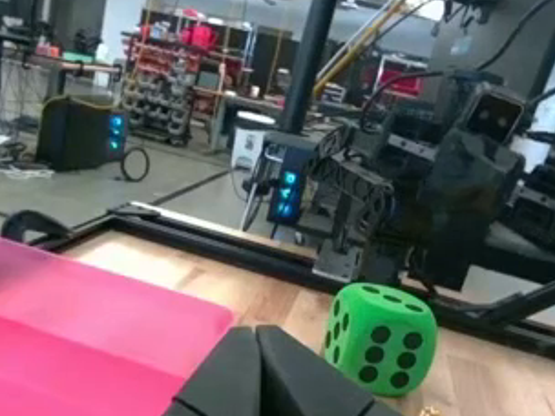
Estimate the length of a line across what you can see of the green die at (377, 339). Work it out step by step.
Actual size: about 9.5 cm
Opposite edges: (327, 328), (434, 352)
Apparent size = sqrt((434 - 327)^2 + (352 - 328)^2) = 110 px
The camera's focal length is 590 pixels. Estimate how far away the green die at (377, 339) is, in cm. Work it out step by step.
Distance from the camera = focal length * actual size / apparent size = 590 * 9.5 / 110 = 51.0 cm
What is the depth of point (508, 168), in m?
0.52
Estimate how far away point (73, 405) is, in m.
0.32
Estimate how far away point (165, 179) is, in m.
4.53
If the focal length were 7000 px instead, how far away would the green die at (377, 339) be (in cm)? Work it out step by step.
Distance from the camera = focal length * actual size / apparent size = 7000 * 9.5 / 110 = 604.5 cm
